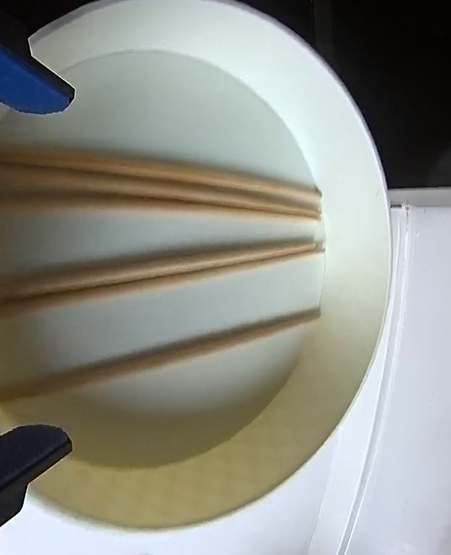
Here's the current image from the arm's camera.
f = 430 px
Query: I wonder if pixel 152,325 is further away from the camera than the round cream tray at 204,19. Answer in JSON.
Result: {"estimate": true}
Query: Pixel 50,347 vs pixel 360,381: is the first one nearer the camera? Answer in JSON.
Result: {"estimate": true}
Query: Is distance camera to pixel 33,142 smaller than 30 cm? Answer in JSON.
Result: {"estimate": true}
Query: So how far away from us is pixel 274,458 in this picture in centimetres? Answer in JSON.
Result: {"estimate_cm": 26.7}
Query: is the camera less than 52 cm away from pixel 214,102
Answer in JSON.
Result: {"estimate": true}
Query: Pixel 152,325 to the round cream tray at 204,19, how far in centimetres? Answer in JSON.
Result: {"estimate_cm": 17.5}
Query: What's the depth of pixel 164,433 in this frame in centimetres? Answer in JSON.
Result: {"estimate_cm": 25.8}
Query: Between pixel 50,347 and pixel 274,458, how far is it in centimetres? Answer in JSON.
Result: {"estimate_cm": 16.2}
